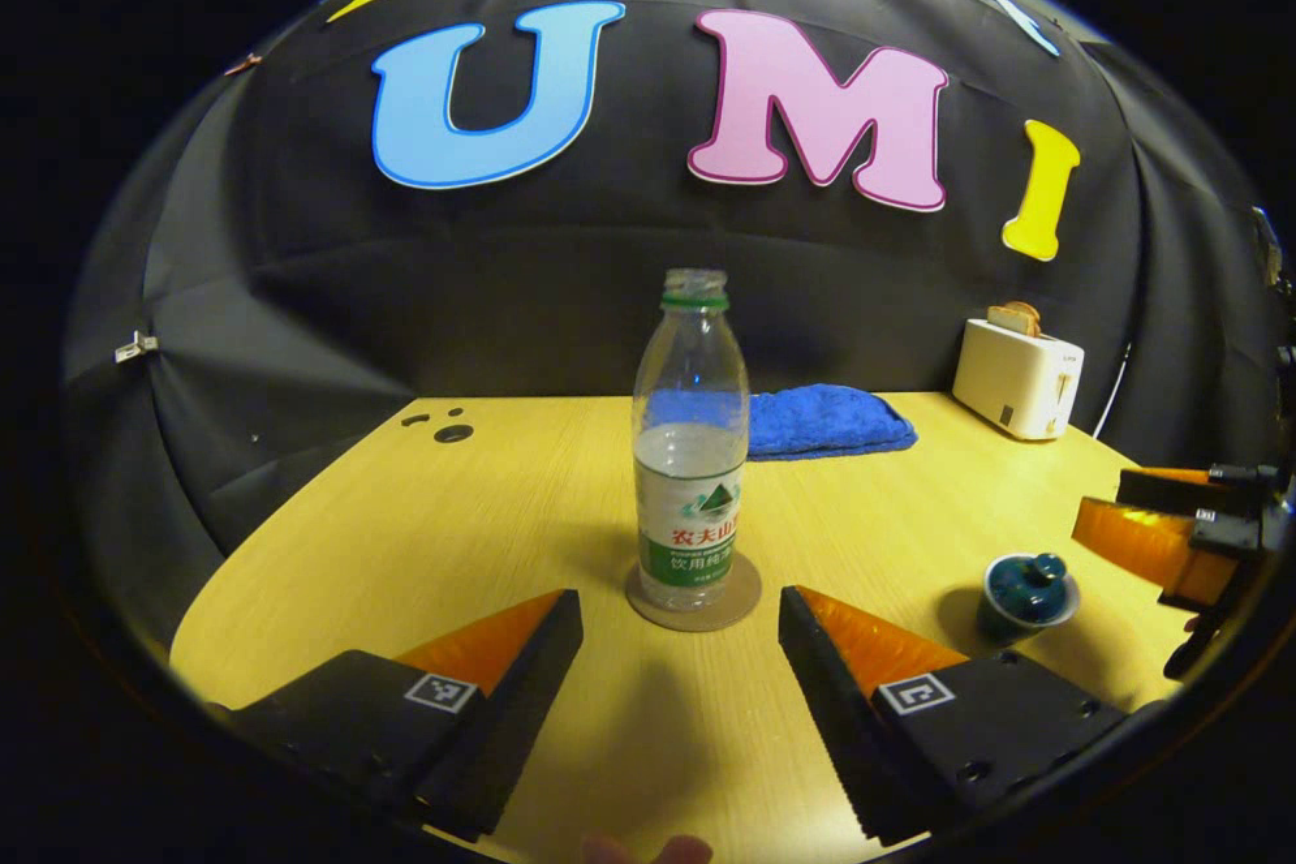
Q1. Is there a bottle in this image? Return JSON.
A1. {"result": true}

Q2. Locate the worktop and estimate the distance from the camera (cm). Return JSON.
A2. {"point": [463, 515], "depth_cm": 32.9}

